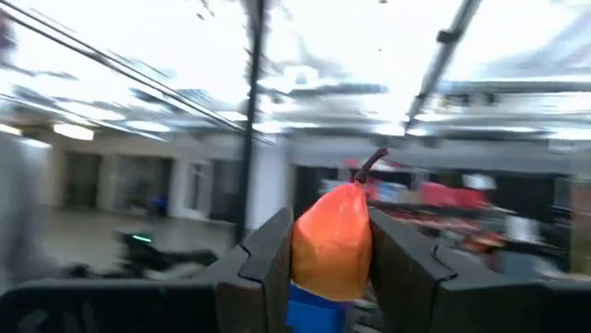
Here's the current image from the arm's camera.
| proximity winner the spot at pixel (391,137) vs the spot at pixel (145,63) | the spot at pixel (145,63) |
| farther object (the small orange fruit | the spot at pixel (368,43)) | the spot at pixel (368,43) |
